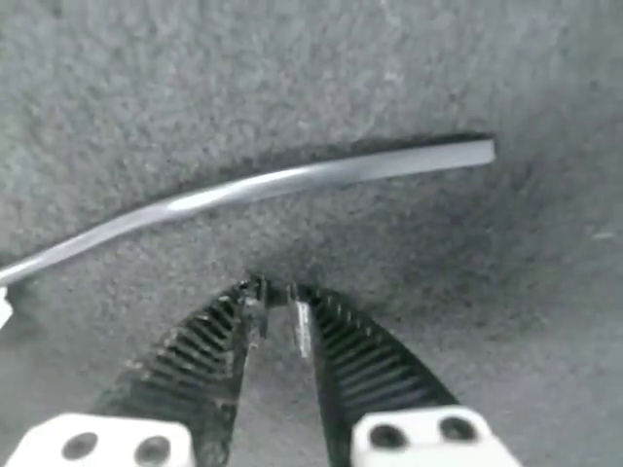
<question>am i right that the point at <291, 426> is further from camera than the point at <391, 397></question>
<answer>yes</answer>
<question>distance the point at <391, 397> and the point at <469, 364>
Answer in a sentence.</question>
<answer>The point at <391, 397> and the point at <469, 364> sit about 5.0 centimetres from each other.</answer>
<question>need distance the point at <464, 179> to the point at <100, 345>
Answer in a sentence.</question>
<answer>As the crow flies, the point at <464, 179> to the point at <100, 345> is 11.3 centimetres.</answer>
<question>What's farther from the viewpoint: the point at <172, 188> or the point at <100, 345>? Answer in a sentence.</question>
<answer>Out of the point at <172, 188> and the point at <100, 345>, the one further from the camera is the point at <100, 345>.</answer>
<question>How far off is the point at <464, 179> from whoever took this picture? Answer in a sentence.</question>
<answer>The depth of the point at <464, 179> is 8.7 centimetres.</answer>
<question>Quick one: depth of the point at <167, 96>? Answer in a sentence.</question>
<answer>Relative to the camera, the point at <167, 96> sits at a depth of 8.2 centimetres.</answer>
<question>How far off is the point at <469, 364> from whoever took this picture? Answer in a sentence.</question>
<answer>The distance from the camera to the point at <469, 364> is 12.4 centimetres.</answer>
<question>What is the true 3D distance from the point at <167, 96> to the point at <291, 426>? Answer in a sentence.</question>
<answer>Measured in 3D, the distance from the point at <167, 96> to the point at <291, 426> is 11.4 centimetres.</answer>
